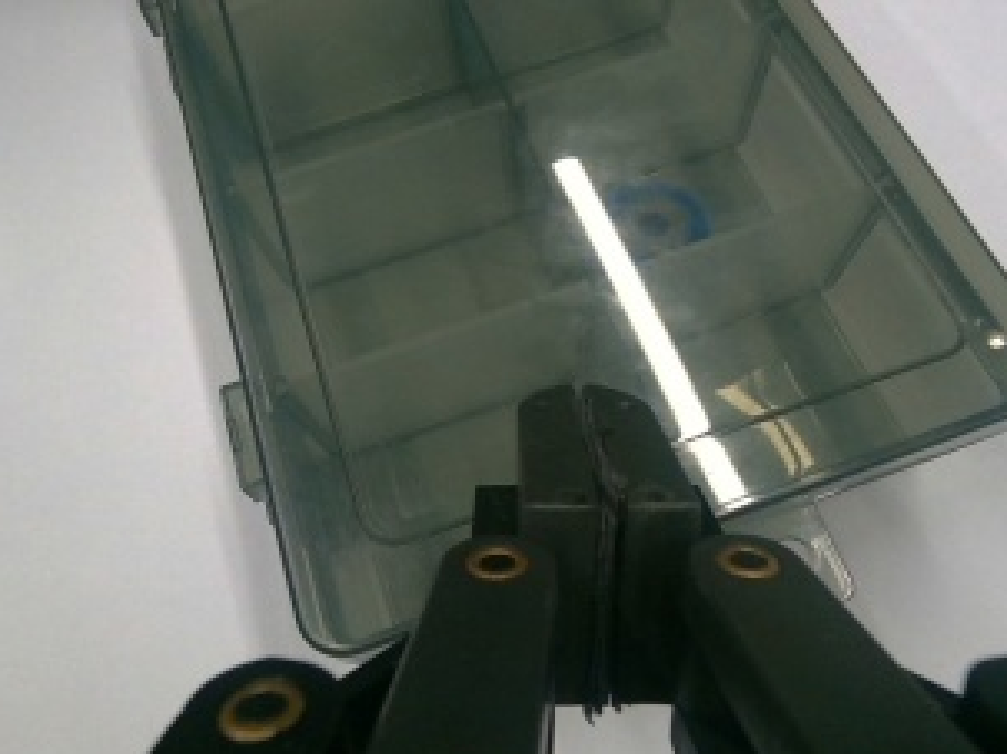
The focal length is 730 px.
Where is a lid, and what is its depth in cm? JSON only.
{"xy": [546, 190], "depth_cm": 18.7}
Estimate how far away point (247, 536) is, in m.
0.17
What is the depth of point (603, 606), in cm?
8.0
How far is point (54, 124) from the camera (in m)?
0.22
